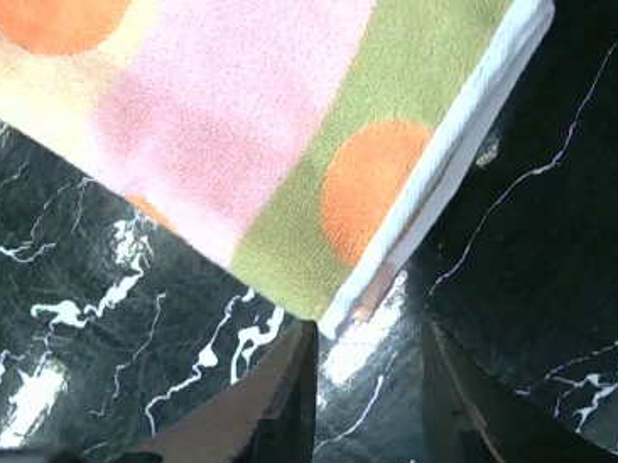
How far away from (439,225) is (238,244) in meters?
0.062

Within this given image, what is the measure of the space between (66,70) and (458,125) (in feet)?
0.391

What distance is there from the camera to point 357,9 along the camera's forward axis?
0.177 meters

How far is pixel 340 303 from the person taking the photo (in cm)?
18.8

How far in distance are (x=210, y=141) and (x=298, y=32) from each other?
40mm

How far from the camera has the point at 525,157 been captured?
194 millimetres

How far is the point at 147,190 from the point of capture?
201mm

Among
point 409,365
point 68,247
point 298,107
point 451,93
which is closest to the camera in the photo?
point 451,93

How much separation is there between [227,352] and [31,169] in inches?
3.77

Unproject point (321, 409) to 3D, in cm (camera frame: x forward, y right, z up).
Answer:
(22.7, 0.5, -6.1)

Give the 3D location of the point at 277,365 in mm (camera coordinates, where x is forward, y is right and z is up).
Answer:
(114, -5, -23)

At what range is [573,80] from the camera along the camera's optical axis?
186 mm

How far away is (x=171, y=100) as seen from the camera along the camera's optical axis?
201 millimetres

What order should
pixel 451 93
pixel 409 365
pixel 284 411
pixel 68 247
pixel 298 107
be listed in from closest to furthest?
pixel 284 411, pixel 451 93, pixel 298 107, pixel 409 365, pixel 68 247

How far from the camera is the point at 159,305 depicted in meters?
0.239

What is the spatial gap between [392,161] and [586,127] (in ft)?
0.193

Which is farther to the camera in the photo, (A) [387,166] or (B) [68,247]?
(B) [68,247]

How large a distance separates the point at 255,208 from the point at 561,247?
0.302 ft

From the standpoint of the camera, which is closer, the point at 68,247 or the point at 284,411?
the point at 284,411

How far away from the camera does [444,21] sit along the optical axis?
0.167 m

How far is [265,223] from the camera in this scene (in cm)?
19.1

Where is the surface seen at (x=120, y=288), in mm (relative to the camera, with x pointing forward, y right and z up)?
(243, -67, -20)

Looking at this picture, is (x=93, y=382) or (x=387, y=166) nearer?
(x=387, y=166)
